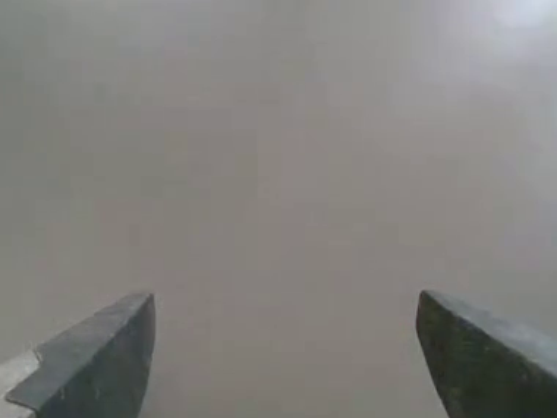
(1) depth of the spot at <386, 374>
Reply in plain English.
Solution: About 153 mm from the camera.
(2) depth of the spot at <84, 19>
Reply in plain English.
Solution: About 210 mm from the camera.
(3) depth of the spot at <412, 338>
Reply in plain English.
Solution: About 164 mm from the camera.
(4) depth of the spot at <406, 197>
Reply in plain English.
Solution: About 200 mm from the camera.
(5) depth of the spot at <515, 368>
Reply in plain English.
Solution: About 74 mm from the camera.
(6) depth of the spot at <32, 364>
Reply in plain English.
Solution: About 67 mm from the camera.
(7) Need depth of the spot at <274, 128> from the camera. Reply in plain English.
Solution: It's 202 mm away.
